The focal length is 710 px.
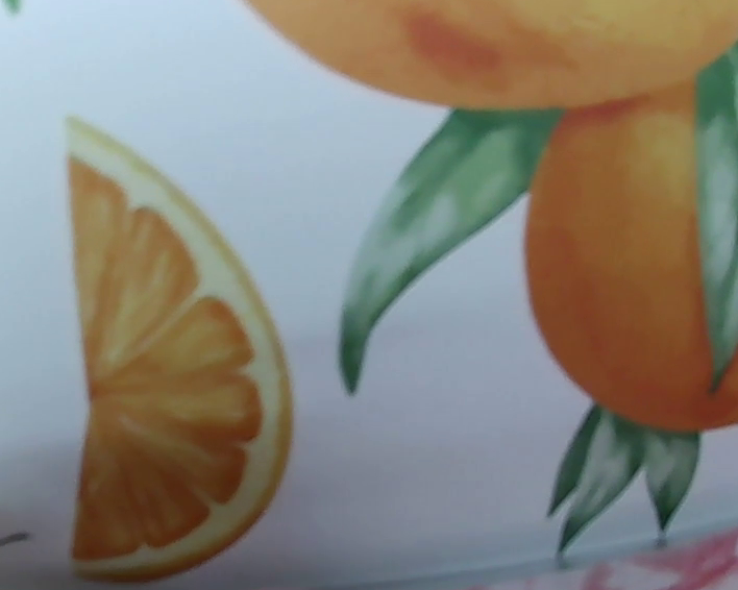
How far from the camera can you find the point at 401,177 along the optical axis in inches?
13.36

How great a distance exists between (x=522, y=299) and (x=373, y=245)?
0.283 feet

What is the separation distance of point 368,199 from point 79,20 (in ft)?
0.561

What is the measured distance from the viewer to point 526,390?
1.308 feet

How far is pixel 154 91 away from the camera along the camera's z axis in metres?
0.318

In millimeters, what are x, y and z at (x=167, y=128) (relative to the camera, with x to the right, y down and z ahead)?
(-98, -84, 328)

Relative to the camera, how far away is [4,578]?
50.6 centimetres

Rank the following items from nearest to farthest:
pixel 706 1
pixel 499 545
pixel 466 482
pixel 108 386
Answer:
pixel 706 1 → pixel 108 386 → pixel 466 482 → pixel 499 545

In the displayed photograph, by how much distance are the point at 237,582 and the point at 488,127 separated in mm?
373

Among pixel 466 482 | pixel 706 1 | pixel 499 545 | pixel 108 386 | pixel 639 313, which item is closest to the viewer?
pixel 706 1

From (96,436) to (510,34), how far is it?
1.136ft

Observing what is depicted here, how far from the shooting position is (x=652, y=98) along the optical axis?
31.3 centimetres

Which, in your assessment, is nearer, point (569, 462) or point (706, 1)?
point (706, 1)

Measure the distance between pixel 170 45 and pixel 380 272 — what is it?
0.517 ft

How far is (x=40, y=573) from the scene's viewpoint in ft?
1.639

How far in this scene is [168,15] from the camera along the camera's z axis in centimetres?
30.0

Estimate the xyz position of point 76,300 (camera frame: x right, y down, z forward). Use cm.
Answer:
(-16.7, 0.1, 37.5)

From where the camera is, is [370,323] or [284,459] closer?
[370,323]

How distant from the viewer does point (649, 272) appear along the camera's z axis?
359 mm

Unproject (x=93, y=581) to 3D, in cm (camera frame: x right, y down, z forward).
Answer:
(-22.2, 23.2, 49.8)

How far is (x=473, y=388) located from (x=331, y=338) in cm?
8.8

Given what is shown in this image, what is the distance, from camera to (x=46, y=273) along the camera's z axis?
367 mm

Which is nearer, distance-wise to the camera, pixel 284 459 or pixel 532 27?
pixel 532 27
